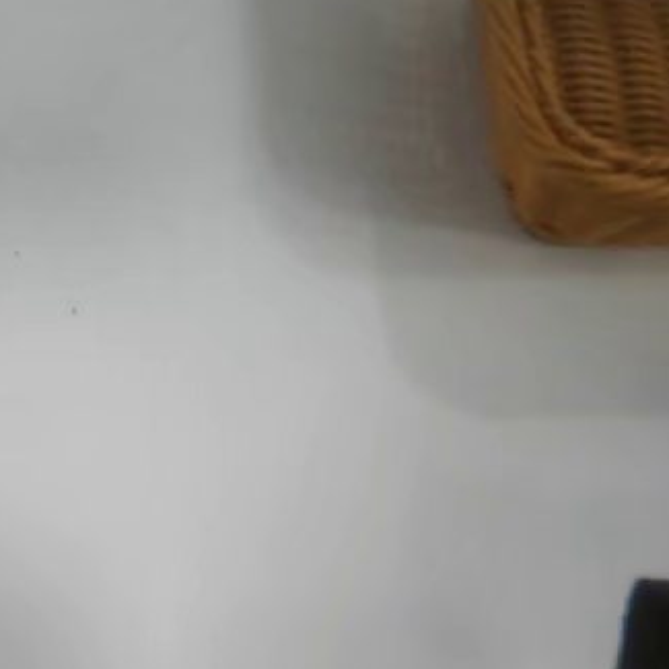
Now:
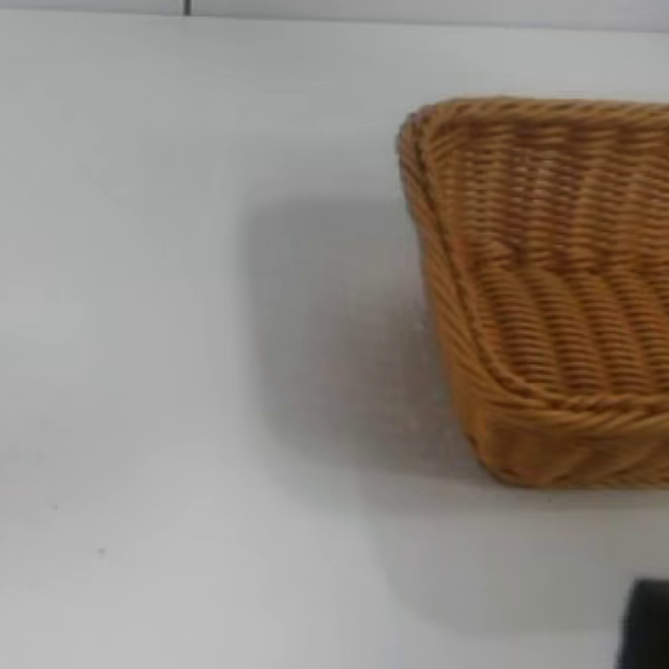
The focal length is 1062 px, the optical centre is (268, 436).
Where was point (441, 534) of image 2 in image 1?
[462, 295]
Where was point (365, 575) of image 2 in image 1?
[373, 341]
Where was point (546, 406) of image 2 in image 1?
[611, 168]
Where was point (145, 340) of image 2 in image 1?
[126, 37]
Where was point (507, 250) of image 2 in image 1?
out of view
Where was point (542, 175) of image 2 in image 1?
out of view
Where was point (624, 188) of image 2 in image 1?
out of view
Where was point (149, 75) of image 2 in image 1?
out of view
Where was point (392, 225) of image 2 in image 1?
out of view
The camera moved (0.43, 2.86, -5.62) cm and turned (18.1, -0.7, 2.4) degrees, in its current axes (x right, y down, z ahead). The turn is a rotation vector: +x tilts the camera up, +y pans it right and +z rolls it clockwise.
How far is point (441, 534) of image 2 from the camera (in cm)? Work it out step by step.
In image 1: (462, 295)
Lens distortion: small
Corrected for the turn = (462, 295) rotated by (-18.1, 0.7, -2.4) degrees = (478, 625)
Parallax in y = 625 - 534 = 91 px
Pixels from centre = 625 - 436 = 189 px
Depth = (focal length × move down - pixels from centre × move ahead) / parallax = (1062 × 2.86 - 189 × (-5.62)) / 91 = (3037.32 - (-1062.18)) / 91 = 4099.5 / 91 = 45.0 cm
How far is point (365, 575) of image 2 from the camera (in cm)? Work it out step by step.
In image 1: (373, 341)
Lens distortion: small
Corrected for the turn = (373, 341) rotated by (-18.1, 0.7, -2.4) degrees = (392, 676)
Parallax in y = 676 - 575 = 101 px
Pixels from centre = 676 - 436 = 240 px
Depth = (focal length × move down - pixels from centre × move ahead) / parallax = (1062 × 2.86 - 240 × (-5.62)) / 101 = (3037.32 - (-1348.8)) / 101 = 4386.12 / 101 = 43.4 cm
